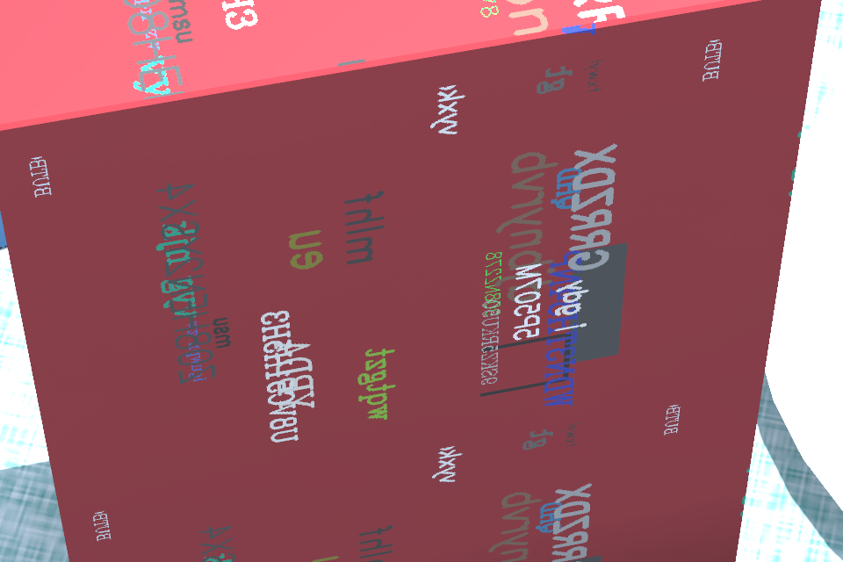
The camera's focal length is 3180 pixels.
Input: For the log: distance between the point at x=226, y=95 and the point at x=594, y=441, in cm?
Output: 15.9 cm
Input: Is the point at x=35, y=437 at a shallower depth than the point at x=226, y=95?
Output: No
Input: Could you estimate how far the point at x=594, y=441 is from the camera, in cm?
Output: 68.7 cm
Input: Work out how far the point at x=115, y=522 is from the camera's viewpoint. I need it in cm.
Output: 67.2 cm
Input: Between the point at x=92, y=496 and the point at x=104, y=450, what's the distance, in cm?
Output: 1.8 cm
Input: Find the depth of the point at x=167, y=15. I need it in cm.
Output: 57.0 cm
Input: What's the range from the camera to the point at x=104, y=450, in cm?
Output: 64.8 cm
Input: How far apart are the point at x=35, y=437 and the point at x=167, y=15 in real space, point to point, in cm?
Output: 22.3 cm
